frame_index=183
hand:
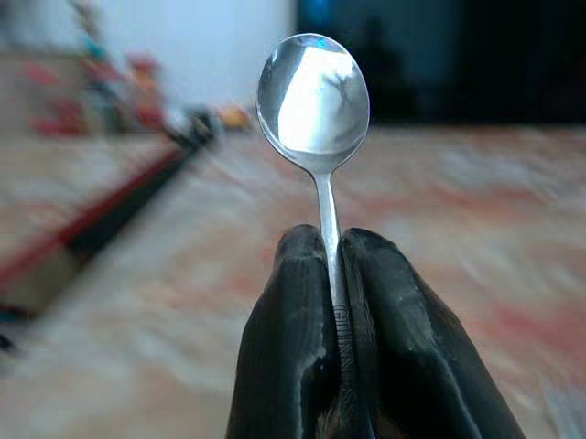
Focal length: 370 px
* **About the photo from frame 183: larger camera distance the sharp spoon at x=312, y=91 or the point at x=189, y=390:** the point at x=189, y=390
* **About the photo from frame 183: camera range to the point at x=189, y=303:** 296 millimetres
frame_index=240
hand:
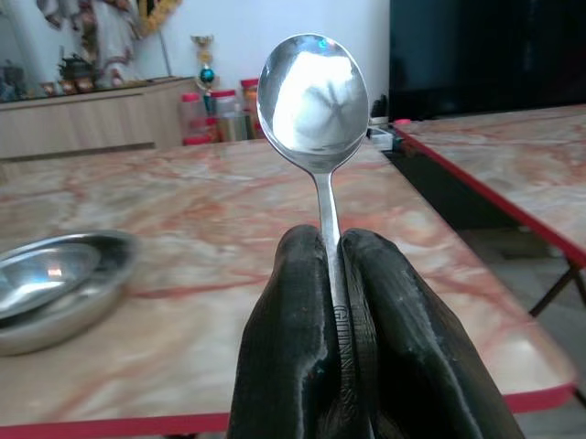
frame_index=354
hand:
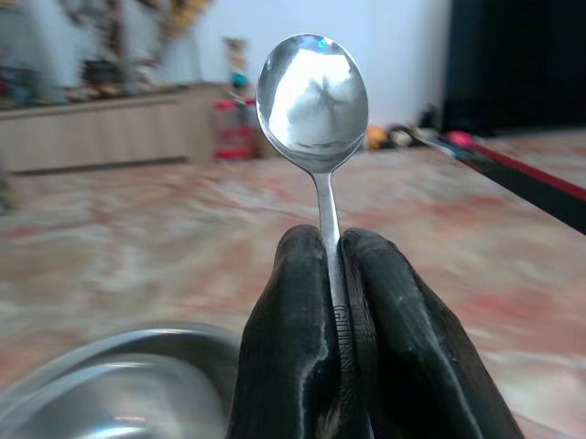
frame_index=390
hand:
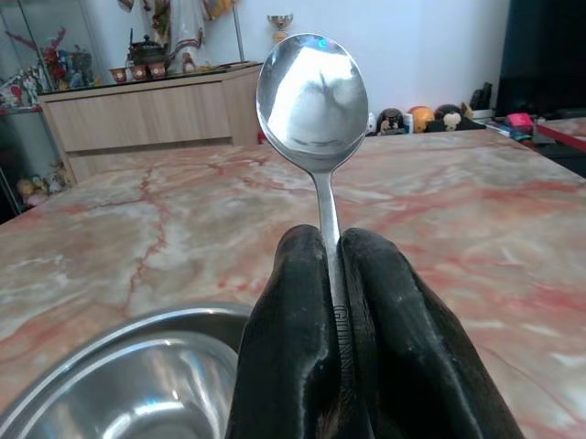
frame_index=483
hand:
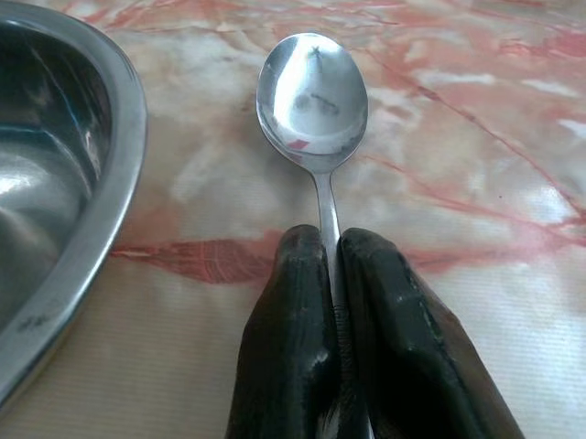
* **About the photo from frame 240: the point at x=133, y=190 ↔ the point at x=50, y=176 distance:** 346 millimetres
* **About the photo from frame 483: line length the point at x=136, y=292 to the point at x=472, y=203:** 110 millimetres
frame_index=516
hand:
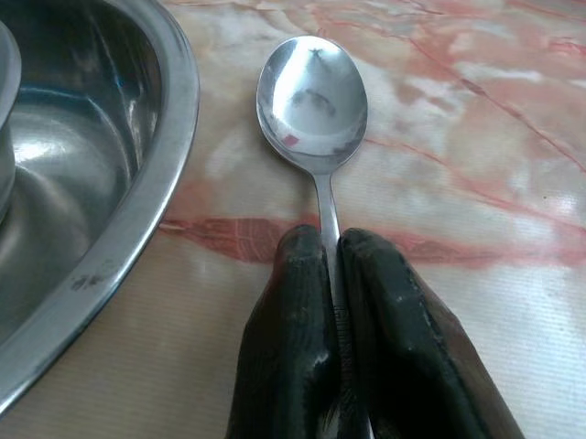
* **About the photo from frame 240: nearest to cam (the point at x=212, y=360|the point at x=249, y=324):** the point at x=249, y=324
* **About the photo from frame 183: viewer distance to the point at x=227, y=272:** 334 millimetres
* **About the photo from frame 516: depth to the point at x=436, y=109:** 146 millimetres
